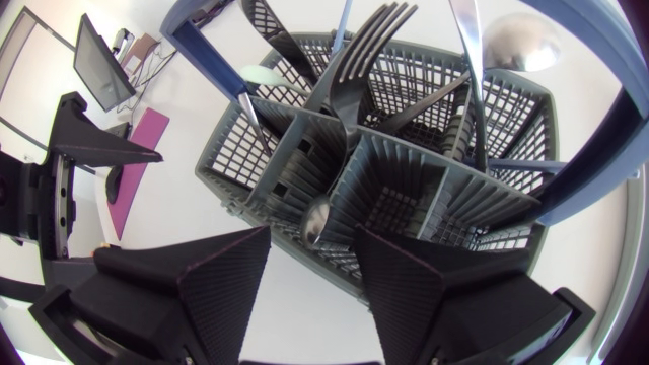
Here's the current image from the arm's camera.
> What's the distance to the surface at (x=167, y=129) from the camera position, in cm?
45.3 centimeters or so.
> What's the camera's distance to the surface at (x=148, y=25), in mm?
That's 1165 millimeters.
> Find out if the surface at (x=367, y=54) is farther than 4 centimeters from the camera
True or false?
True
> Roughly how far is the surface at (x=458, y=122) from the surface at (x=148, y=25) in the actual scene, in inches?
~80.7 inches
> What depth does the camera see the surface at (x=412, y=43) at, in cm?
Roughly 12.8 centimeters from the viewpoint.
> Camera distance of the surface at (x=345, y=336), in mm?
It's about 183 millimeters away.
